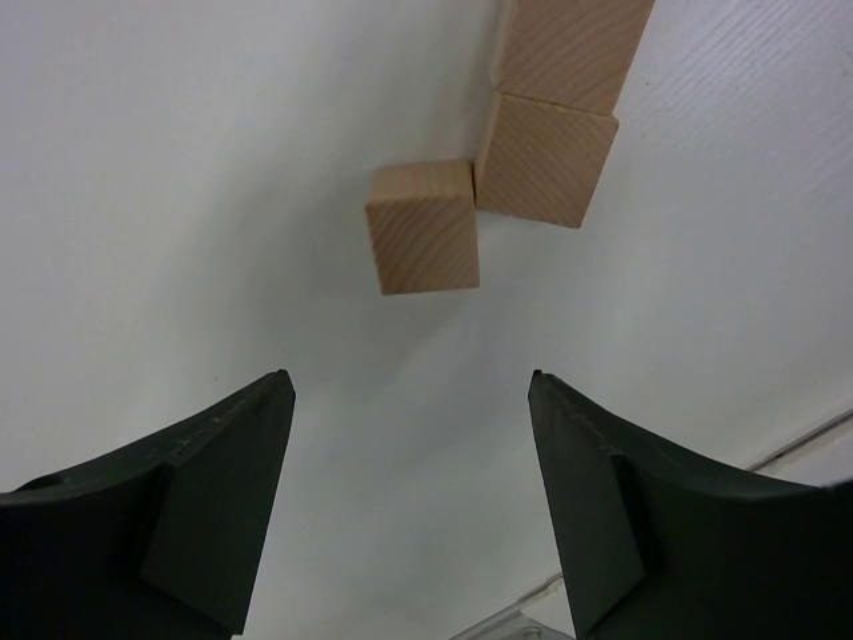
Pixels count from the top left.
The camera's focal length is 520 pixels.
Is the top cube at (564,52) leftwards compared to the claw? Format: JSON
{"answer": false}
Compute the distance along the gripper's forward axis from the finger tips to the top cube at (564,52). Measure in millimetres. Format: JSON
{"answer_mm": 39}
